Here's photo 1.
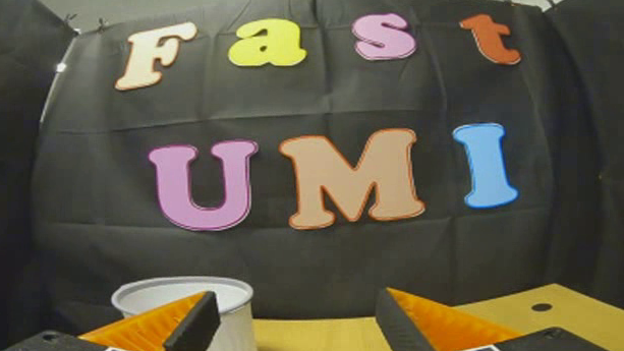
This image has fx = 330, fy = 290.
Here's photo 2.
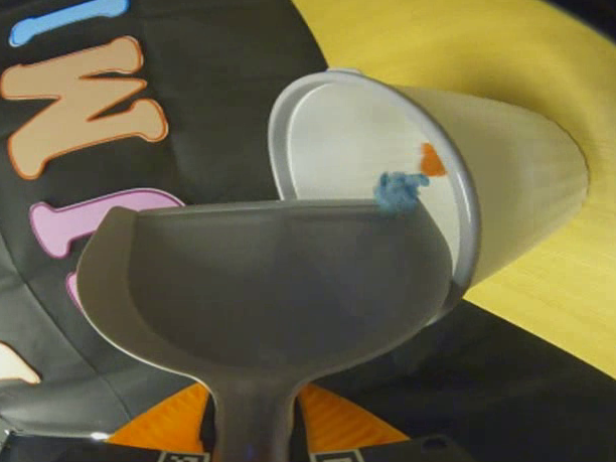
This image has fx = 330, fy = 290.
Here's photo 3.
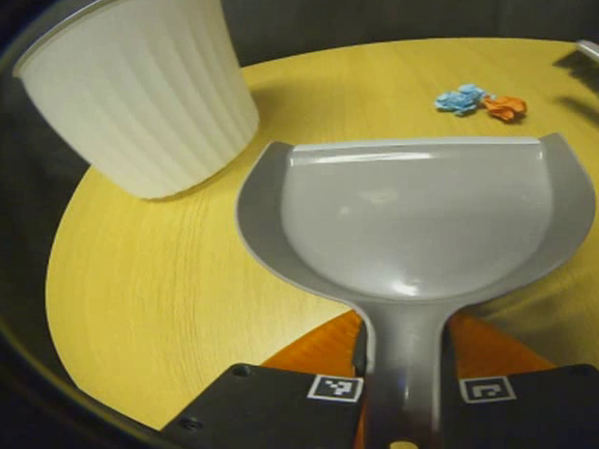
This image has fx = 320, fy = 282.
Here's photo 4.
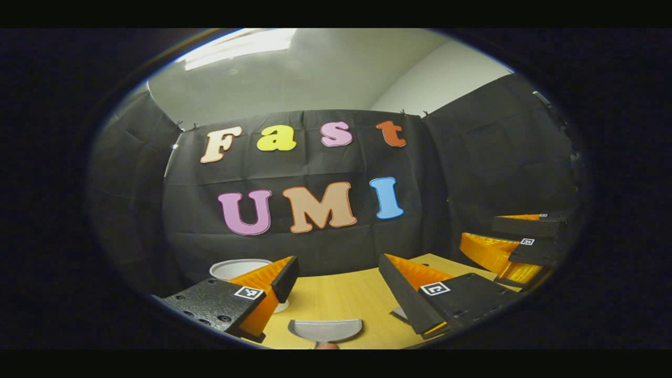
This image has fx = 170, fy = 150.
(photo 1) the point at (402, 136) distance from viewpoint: 0.662 m
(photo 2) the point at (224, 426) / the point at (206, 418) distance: 0.007 m
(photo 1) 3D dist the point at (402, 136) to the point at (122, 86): 0.701 m
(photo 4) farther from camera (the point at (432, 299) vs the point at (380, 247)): the point at (380, 247)
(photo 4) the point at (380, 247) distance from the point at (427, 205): 0.346 m
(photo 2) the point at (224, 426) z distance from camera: 0.086 m
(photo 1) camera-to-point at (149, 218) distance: 0.657 m
